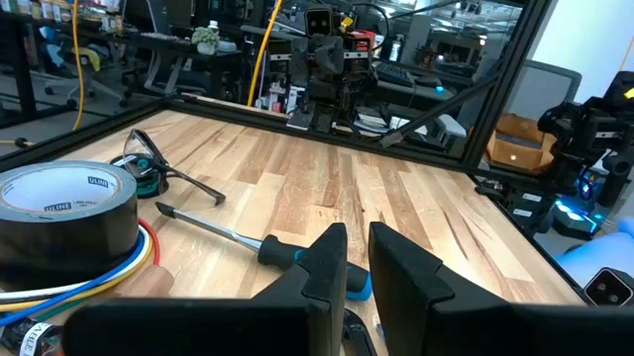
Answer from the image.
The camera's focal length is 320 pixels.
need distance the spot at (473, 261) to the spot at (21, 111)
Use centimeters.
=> ~323.5 cm
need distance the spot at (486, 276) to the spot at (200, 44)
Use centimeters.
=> ~194.6 cm
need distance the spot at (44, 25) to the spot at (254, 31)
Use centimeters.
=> ~154.7 cm
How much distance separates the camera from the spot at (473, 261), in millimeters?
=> ~432 mm
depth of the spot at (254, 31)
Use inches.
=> ~43.1 in
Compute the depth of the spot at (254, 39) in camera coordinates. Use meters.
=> ~1.112 m
